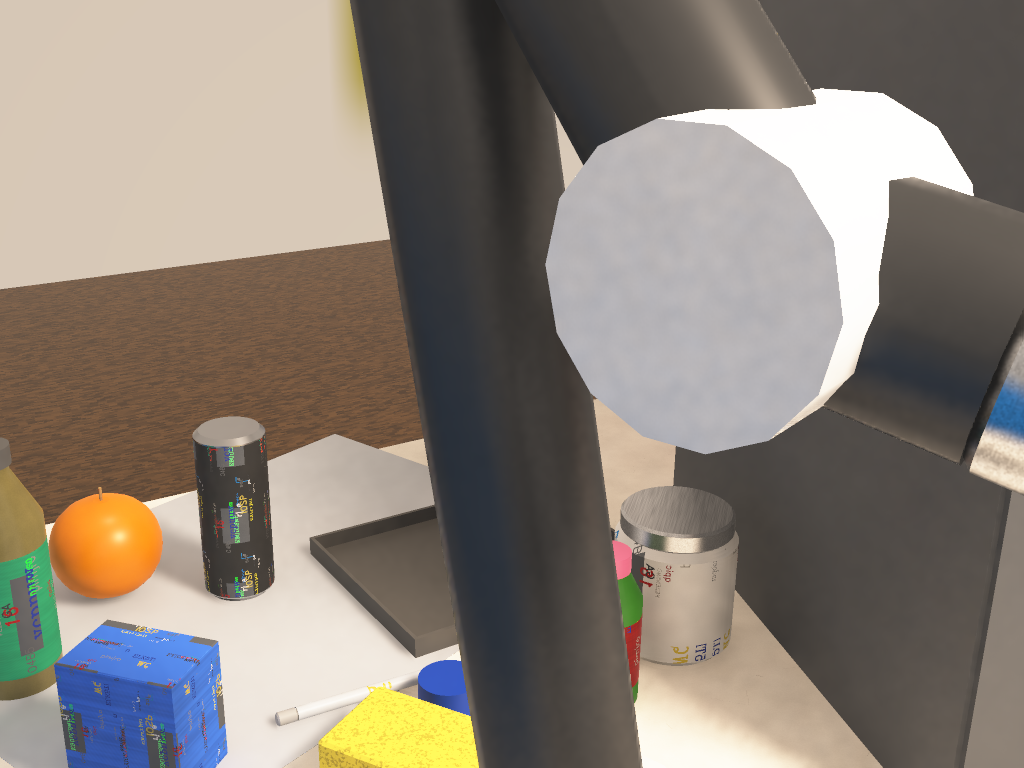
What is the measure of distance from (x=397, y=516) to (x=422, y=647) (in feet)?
0.632

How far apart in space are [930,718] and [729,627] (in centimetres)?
18.8

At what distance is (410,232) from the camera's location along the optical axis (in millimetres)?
422

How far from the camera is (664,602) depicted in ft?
2.666

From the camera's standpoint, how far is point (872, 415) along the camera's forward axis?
31.1 centimetres

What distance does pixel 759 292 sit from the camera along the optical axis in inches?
11.44

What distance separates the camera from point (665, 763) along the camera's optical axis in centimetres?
73.5

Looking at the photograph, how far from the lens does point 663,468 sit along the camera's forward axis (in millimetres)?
1152

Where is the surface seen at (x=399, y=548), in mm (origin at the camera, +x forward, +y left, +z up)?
(986, 93, -136)

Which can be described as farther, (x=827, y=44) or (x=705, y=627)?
(x=705, y=627)

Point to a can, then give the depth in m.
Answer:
(234, 507), 0.878 m

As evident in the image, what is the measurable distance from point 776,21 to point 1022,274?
0.562 metres

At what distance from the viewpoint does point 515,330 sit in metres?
0.421

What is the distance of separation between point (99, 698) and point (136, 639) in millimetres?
41

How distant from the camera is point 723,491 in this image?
94.4cm

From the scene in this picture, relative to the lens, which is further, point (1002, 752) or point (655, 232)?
point (1002, 752)

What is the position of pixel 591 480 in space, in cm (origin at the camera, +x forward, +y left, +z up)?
(44.9, -3.0, -3.6)

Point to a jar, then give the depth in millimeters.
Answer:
[682, 571], 802 millimeters

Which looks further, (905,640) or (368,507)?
(368,507)
